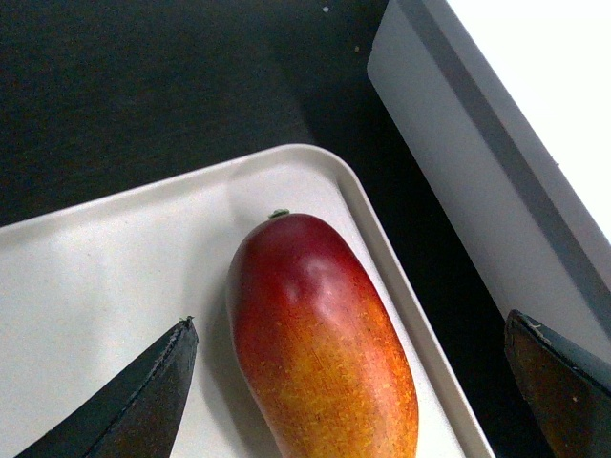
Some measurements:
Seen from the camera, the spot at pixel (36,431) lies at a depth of 15.7 centimetres.
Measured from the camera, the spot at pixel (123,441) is 6.8 centimetres away.
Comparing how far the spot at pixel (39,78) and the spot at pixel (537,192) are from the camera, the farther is the spot at pixel (39,78).
